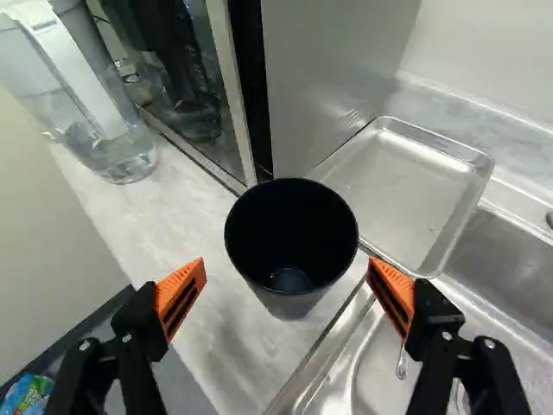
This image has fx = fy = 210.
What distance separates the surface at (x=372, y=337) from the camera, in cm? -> The depth is 24.7 centimeters.
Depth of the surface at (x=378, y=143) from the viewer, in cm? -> That's 45.2 centimeters.
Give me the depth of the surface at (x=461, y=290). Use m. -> Maybe 0.447 meters.
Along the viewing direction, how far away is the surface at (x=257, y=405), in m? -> It's 0.210 meters away.
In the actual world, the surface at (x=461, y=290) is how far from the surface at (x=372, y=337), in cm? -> Approximately 34.7 centimeters.
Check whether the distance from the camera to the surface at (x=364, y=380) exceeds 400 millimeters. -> No
